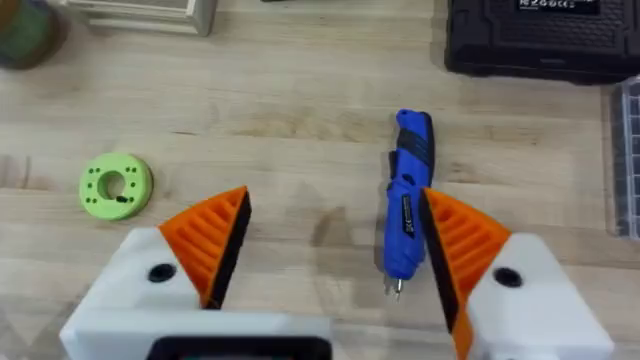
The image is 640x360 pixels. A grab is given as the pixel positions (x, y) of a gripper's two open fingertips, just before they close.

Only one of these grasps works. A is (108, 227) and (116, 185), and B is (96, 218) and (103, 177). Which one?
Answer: A

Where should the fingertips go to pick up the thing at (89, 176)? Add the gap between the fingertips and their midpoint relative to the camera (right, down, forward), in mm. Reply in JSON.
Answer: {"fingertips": [[120, 185], [132, 148]], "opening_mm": 51, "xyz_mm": [-264, -12, 487]}

